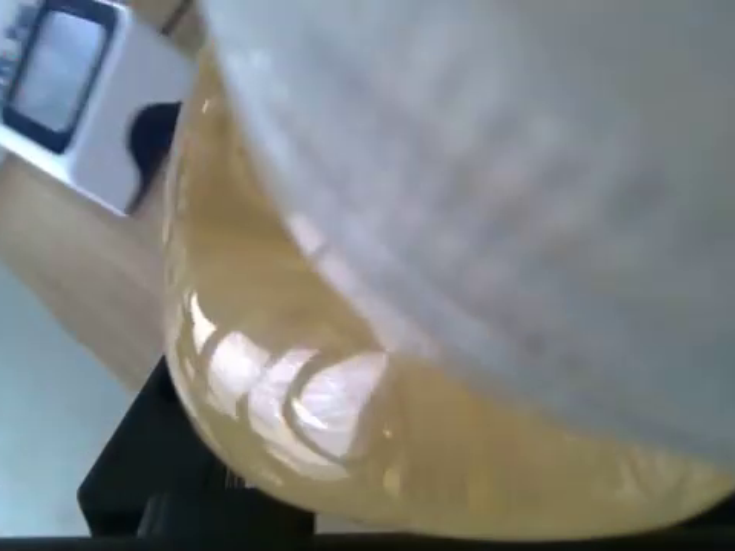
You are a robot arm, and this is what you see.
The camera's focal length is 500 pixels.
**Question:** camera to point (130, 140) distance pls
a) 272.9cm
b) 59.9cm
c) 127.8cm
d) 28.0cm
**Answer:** d) 28.0cm

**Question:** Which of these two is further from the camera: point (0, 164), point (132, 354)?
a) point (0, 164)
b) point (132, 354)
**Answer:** a) point (0, 164)

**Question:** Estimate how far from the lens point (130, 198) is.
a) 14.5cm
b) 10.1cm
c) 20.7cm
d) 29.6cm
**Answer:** d) 29.6cm

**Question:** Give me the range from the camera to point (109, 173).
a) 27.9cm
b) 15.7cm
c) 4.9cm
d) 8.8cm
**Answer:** a) 27.9cm

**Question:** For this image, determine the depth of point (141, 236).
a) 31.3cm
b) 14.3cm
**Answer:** a) 31.3cm

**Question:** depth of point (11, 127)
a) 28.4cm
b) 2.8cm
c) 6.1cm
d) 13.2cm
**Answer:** a) 28.4cm

